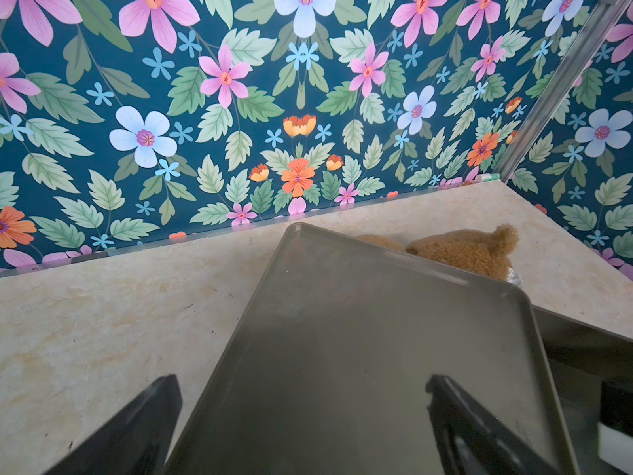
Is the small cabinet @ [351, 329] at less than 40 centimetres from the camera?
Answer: Yes
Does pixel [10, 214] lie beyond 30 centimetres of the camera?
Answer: Yes
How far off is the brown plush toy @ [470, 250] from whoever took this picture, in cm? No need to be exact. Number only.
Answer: 36
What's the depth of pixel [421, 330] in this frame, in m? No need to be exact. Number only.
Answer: 0.18
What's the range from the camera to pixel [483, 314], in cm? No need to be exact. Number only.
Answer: 20
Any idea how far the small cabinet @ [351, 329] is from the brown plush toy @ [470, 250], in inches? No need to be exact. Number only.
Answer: 10
